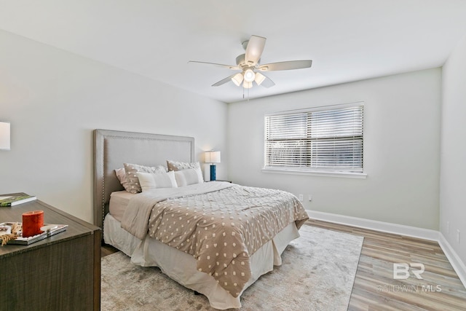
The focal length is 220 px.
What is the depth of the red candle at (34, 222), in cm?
103.4
